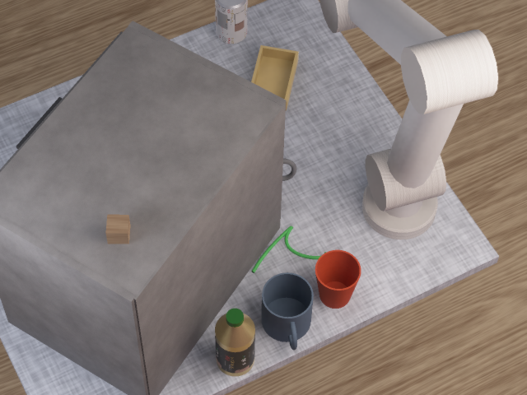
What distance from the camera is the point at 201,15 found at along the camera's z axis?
4012 mm

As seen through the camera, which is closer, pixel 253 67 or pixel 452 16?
pixel 253 67

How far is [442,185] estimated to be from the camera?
8.076 feet

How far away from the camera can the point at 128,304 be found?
2040 mm

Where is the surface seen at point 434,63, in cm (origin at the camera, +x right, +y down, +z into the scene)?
(26.1, -20.4, 204.9)

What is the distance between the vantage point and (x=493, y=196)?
369.1 centimetres

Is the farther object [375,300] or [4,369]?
[4,369]

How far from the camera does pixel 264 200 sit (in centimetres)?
238.6

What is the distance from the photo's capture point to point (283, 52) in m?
2.756

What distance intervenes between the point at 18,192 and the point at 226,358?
1.602 feet

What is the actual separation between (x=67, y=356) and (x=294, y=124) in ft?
2.172

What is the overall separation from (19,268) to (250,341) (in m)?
0.416

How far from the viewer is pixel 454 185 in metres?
3.708

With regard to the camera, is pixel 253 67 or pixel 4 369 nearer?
pixel 253 67

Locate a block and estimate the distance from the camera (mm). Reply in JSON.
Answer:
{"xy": [118, 229], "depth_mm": 2053}

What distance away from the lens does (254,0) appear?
13.268ft

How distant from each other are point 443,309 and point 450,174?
0.422m

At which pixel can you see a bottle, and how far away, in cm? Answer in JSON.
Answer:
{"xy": [235, 343], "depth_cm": 230.0}

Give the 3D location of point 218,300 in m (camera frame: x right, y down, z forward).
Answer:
(-0.081, 0.188, 2.434)
